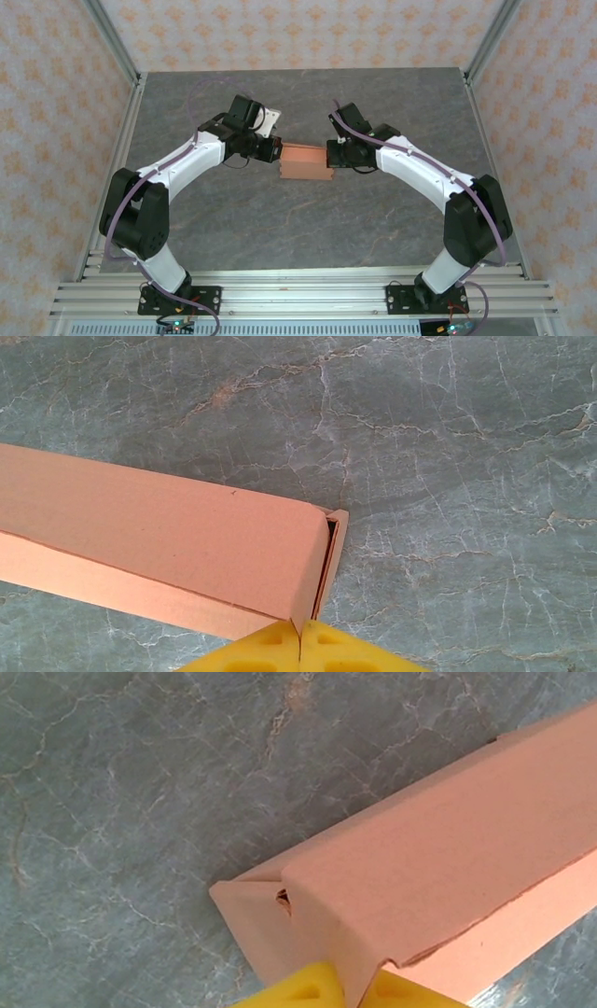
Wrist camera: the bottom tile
Find the gripper displacement, left-right and up-down in the camera view, that aligns it with the box at (517, 820). In centimeters, please.

Right: 3.4 cm / up: 2.4 cm.

how much further does the gripper need to advance to be level with the box at (517, 820)
In centimeters, please.

Approximately 2.2 cm.

